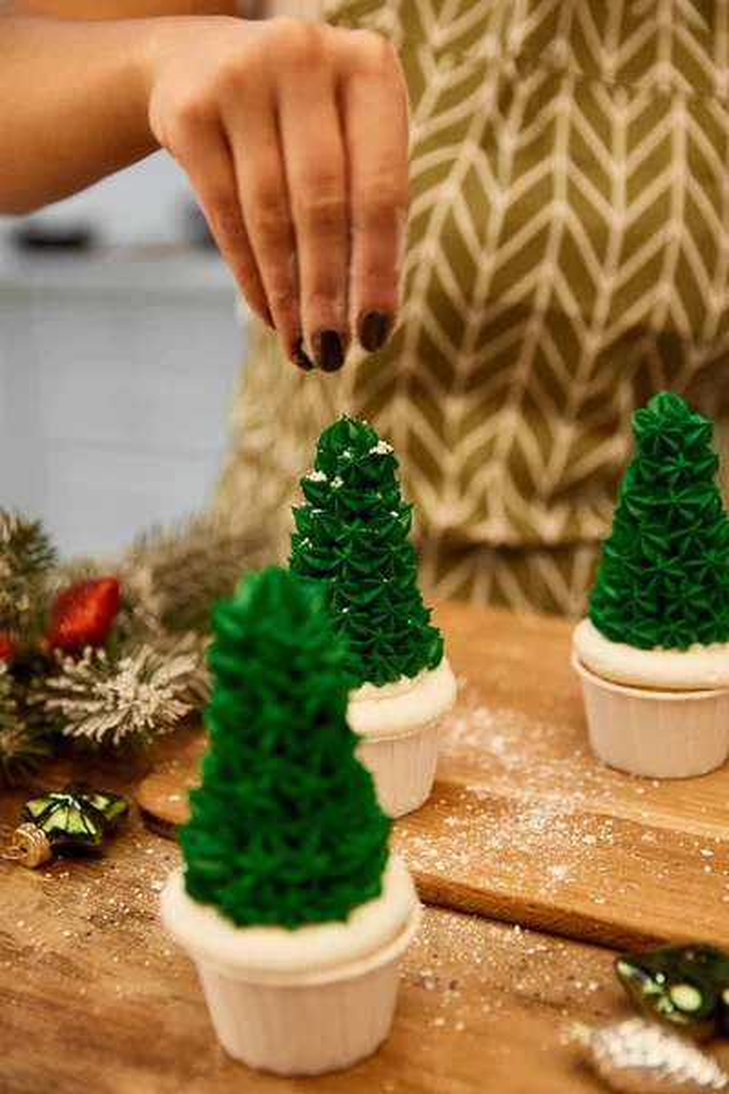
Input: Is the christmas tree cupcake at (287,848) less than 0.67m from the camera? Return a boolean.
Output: True
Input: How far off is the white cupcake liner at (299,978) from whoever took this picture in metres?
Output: The camera is 0.458m from the white cupcake liner at (299,978).
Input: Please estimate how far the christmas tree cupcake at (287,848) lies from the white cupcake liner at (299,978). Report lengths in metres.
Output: I'd say 0.034m.
